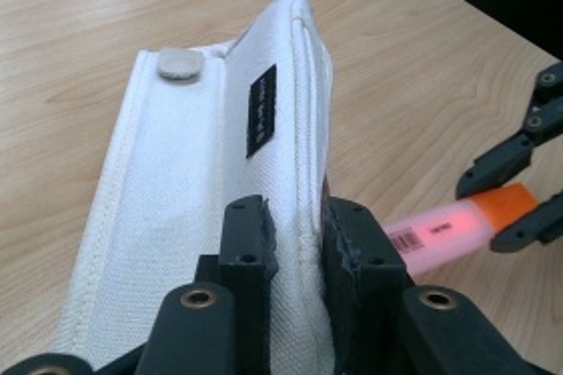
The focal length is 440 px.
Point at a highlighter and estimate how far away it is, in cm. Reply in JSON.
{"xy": [445, 229], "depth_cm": 19.3}
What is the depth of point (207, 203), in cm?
20.5
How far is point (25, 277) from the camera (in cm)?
17.9
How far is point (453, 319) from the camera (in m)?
0.070
